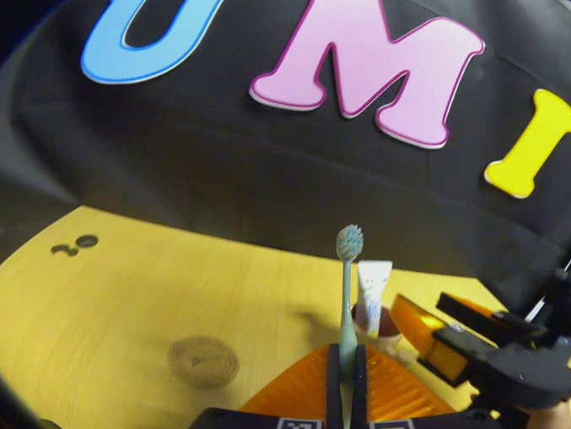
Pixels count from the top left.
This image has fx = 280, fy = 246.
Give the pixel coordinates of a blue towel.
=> I can't spot any blue towel.
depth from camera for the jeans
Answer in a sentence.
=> This photo doesn't show any jeans.
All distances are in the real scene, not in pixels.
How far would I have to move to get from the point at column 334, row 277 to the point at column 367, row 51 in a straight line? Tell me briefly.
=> roughly 19.5 in
